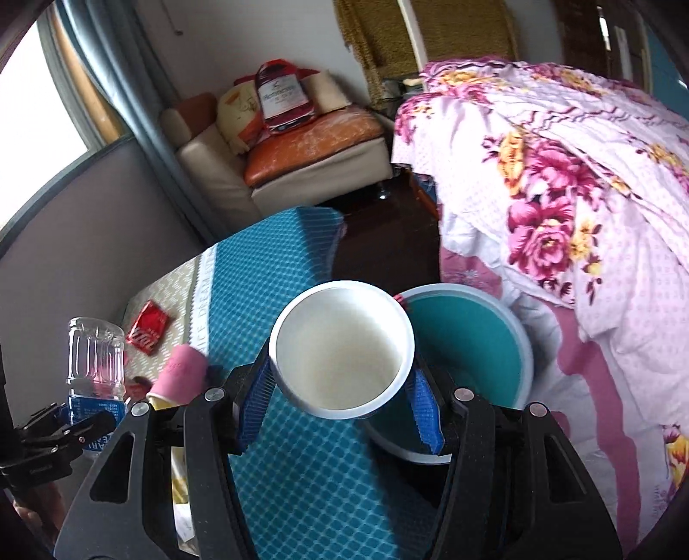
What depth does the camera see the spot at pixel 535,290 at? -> 28.8 cm
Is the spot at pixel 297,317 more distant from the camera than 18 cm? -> No
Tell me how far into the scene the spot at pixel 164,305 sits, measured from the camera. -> 45.5 cm
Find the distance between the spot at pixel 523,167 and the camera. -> 26.4 cm
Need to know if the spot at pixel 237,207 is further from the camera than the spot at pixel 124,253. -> Yes
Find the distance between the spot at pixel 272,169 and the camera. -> 102.1 cm
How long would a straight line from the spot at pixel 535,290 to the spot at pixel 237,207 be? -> 114.0 cm
